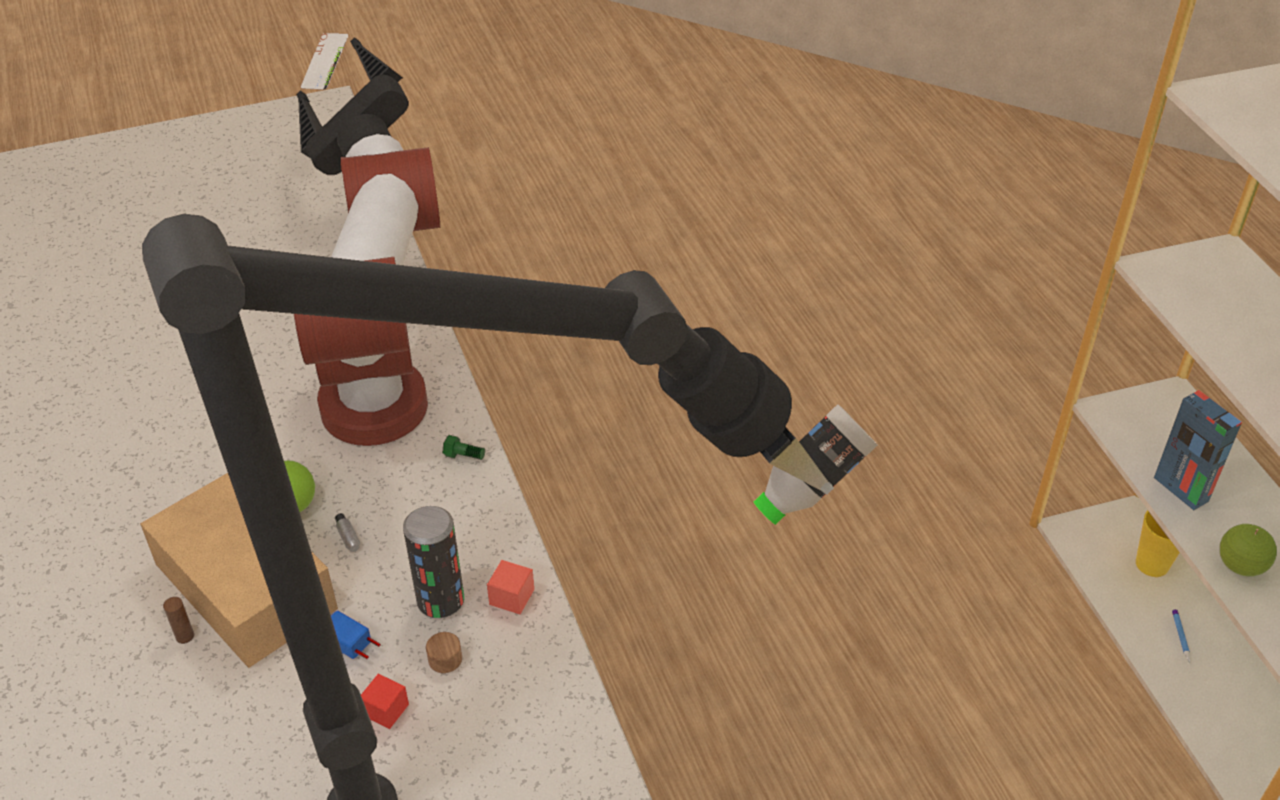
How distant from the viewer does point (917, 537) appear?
8.464ft

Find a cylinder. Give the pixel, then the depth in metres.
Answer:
[444, 652], 1.472 metres

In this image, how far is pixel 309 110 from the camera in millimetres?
1919

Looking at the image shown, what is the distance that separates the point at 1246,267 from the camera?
2148 millimetres

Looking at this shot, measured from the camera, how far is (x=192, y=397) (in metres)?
1.790

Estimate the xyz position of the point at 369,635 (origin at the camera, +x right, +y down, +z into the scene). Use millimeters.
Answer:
(-291, 253, 1503)

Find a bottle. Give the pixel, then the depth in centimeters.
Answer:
(830, 457), 127.3 centimeters

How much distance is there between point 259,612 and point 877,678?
1230 mm

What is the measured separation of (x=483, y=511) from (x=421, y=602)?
164 mm

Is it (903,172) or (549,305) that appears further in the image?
(903,172)

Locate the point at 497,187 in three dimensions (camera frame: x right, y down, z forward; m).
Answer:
(-0.344, -0.513, 3.377)

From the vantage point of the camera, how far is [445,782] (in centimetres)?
139.1

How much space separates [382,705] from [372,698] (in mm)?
14

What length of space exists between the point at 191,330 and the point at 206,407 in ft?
0.288

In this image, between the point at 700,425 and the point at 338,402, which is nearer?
the point at 700,425

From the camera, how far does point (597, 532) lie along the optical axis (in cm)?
259.1

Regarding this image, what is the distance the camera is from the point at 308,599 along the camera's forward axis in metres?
1.094

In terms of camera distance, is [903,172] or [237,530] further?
[903,172]

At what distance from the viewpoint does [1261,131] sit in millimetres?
1866
